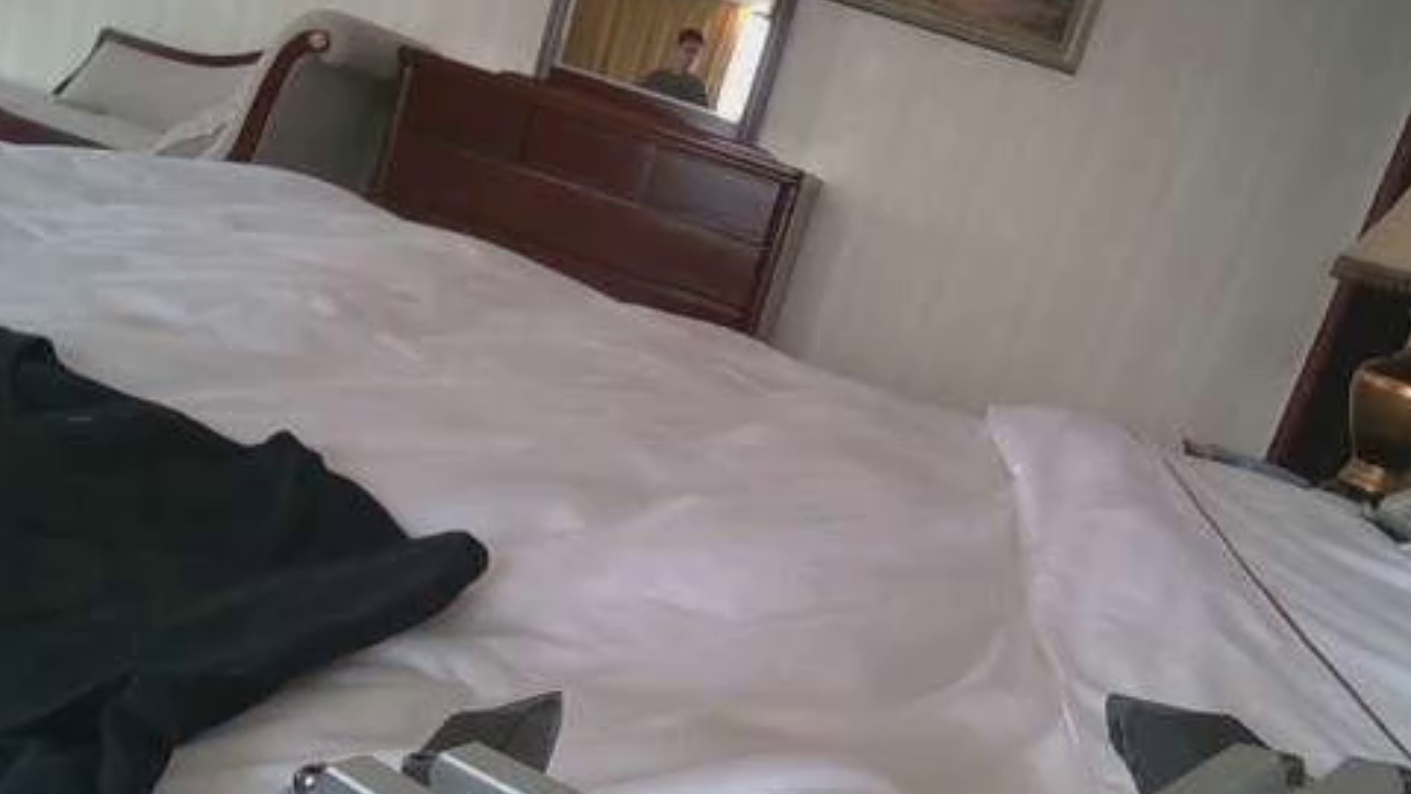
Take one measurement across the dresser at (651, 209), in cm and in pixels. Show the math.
True size ≈ 115.9 cm
Edges: (396, 124), (792, 256)
Apparent size = √((792 - 396)² + (256 - 124)²) = 417 px
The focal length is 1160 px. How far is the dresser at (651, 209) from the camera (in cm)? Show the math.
Depth = focal length · true size / apparent size = 1160 · 115.9 / 417 = 322.4 cm
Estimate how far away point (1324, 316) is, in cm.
342.9
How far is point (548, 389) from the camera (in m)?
0.952
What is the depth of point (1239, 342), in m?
3.479
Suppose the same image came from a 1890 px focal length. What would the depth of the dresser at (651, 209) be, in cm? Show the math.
Depth = focal length · true size / apparent size = 1890 · 115.9 / 417 = 525.3 cm
